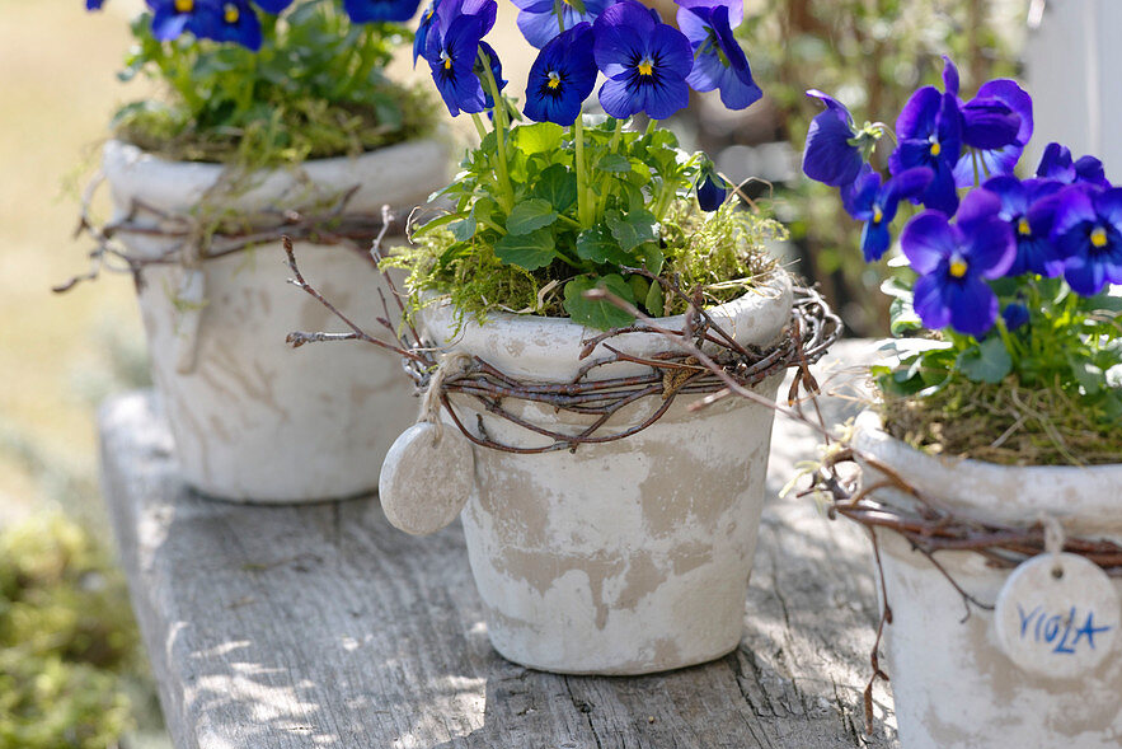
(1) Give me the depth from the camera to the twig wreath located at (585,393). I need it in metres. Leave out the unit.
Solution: 0.766
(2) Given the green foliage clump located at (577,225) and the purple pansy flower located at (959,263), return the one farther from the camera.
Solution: green foliage clump
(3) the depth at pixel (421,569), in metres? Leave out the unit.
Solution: 0.945
